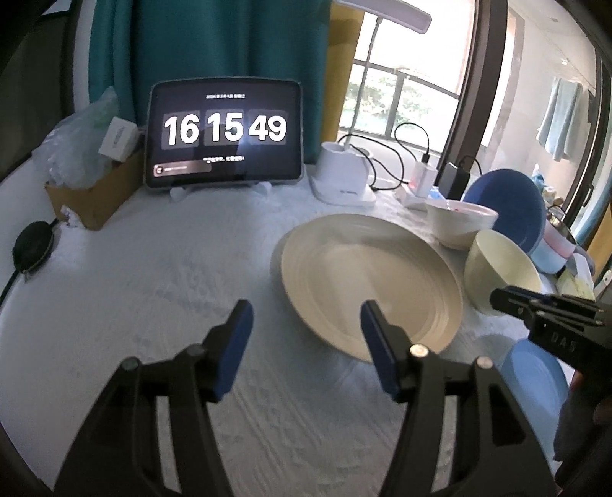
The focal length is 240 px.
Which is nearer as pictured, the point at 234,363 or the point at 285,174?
the point at 234,363

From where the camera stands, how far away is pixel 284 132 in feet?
1.10

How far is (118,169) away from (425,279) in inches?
16.74

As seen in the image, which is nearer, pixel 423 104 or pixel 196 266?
pixel 196 266

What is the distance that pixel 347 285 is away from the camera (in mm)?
234

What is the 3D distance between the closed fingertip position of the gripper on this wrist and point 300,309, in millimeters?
51

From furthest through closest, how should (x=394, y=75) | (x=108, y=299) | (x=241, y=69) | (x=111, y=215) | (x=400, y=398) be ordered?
(x=394, y=75)
(x=241, y=69)
(x=111, y=215)
(x=108, y=299)
(x=400, y=398)

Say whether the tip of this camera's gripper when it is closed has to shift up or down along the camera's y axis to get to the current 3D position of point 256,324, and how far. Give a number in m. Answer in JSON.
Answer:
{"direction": "down", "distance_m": 0.030}

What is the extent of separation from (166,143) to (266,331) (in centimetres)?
29.7

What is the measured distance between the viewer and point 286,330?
18.8 centimetres

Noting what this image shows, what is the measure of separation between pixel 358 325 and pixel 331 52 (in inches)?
15.27

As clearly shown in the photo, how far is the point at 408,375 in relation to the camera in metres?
0.07

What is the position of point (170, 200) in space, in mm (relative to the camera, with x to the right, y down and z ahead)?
(-194, -68, 296)

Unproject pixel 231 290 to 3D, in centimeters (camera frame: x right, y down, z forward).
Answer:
(-6.7, 4.0, 20.8)

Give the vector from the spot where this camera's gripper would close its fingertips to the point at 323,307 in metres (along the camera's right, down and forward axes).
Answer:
(0.018, 0.020, 0.079)

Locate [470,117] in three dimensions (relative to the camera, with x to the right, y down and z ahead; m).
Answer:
(0.405, -0.315, 0.397)

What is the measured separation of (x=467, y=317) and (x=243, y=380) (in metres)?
0.25

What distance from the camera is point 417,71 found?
4.589 ft

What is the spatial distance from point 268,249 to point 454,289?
21.3 centimetres

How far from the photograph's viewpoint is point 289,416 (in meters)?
0.13

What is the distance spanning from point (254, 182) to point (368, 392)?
1.015 feet

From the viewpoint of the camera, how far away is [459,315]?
0.611ft

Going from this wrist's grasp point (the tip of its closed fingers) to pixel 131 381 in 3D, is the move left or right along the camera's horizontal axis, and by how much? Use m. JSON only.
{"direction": "left", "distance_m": 0.059}

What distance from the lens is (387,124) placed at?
1.73 metres

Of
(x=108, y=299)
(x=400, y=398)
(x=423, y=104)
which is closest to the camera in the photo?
(x=400, y=398)

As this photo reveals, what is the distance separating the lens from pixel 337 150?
0.37 metres

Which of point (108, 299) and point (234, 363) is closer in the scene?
point (234, 363)
